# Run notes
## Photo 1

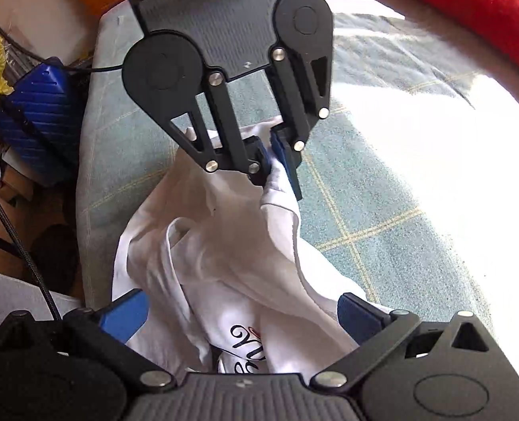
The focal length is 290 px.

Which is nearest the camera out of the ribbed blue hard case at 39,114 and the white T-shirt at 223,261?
white T-shirt
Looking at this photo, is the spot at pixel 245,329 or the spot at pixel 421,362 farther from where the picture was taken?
spot at pixel 245,329
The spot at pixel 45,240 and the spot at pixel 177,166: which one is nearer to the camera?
spot at pixel 177,166
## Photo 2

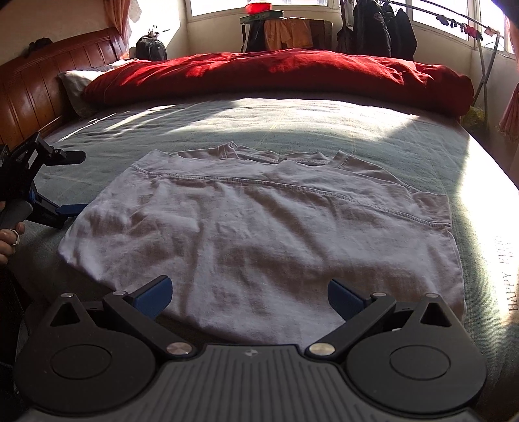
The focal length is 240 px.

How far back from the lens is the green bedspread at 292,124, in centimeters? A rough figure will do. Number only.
47
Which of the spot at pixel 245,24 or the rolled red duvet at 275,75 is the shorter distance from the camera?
rolled red duvet at 275,75
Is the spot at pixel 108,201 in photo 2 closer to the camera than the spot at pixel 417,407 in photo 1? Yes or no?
no
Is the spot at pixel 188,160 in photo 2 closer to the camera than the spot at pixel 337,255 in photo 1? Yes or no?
no
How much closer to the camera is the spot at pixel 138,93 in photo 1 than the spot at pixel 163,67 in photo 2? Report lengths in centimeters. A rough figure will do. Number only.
73
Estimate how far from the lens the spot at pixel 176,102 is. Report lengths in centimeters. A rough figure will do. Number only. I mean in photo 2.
76
